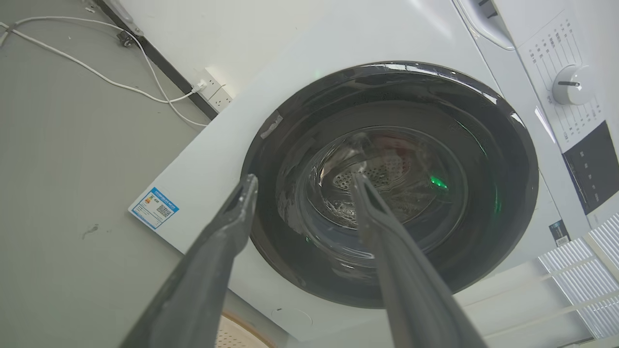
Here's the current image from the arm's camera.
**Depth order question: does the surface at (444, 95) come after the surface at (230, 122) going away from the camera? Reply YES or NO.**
NO

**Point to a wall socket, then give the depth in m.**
(218, 96), 1.048 metres

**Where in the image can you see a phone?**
I don't see any phone in this image.

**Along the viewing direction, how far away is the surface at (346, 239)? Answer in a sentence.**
The surface at (346, 239) sits 0.535 metres from the camera.

